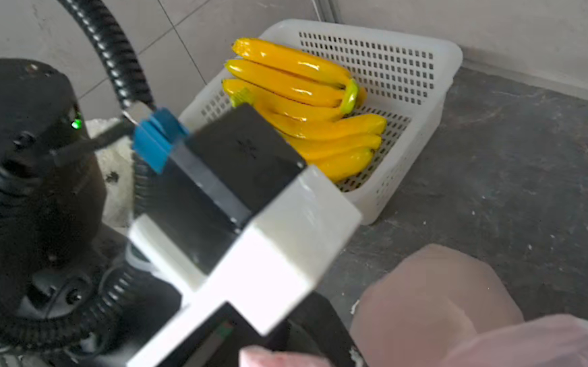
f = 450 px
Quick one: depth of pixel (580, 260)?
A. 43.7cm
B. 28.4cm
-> A
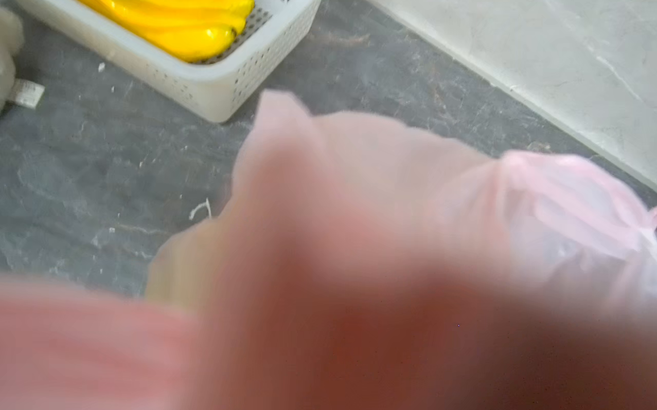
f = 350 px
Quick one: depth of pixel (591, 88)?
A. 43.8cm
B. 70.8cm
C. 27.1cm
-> A
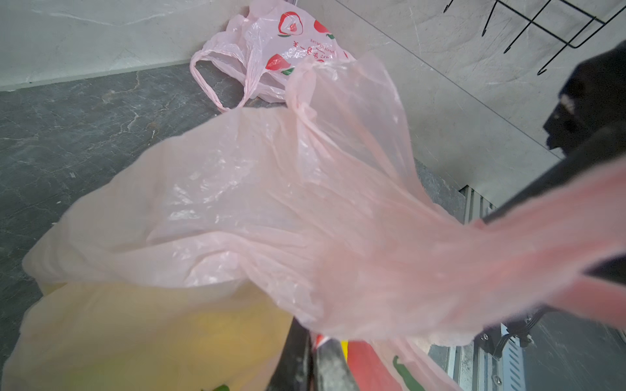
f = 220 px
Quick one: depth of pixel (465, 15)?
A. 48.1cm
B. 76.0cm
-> A
